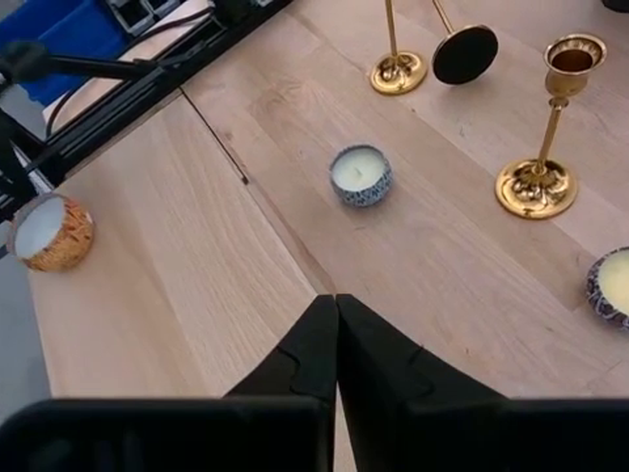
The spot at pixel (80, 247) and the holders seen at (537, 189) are forty centimetres apart.
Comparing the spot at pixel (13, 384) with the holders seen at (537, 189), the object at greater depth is the spot at pixel (13, 384).
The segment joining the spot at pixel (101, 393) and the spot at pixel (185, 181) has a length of seventeen centimetres.
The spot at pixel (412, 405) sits six centimetres from the camera.
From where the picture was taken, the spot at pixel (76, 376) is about twenty-nine centimetres away.
